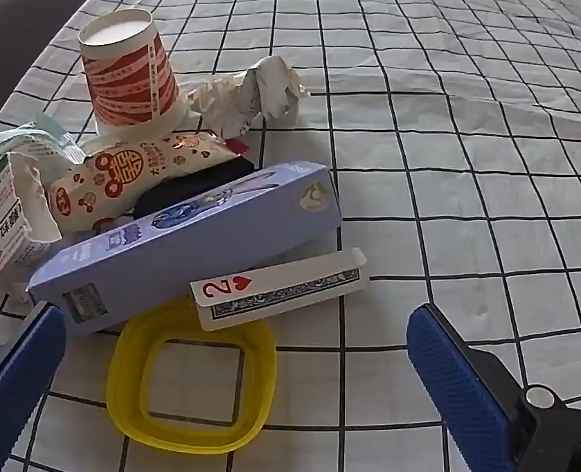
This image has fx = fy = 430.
how far away is point (46,131) from the camera in this shot
Report lengths in meters. Answer: 0.269
is the camera less than 0.14 m away from point (563,203) Answer: No.
How far away does point (127,28) sit from the point where this was shot? Report lengths in meters. Answer: 0.235
Find the real distance, not the image one, between point (563,203) and point (478,329). Report lengths in meters. Answer: 0.121
